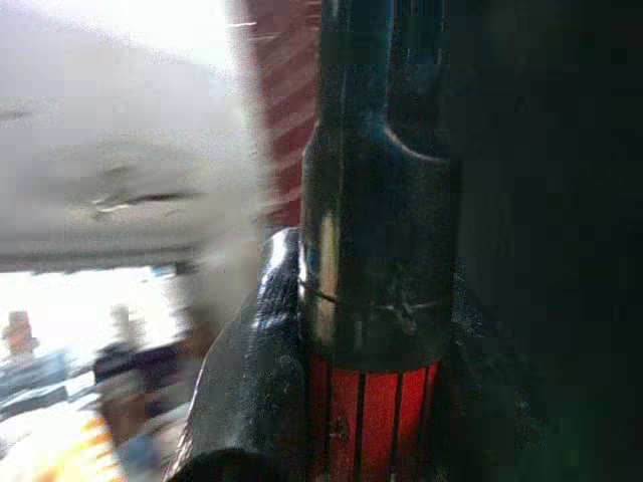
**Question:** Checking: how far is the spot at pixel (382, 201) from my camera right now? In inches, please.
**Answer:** Its depth is about 2 inches.

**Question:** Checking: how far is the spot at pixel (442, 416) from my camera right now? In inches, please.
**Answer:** Its depth is about 2 inches.

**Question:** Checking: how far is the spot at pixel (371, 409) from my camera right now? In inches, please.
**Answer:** Its depth is about 2 inches.

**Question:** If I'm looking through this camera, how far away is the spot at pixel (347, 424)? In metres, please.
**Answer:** Roughly 0.06 metres.

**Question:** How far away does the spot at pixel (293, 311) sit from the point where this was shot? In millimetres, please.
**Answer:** About 66 millimetres from the camera.

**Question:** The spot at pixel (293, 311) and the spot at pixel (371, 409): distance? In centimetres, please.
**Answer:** Looks like 2 centimetres.

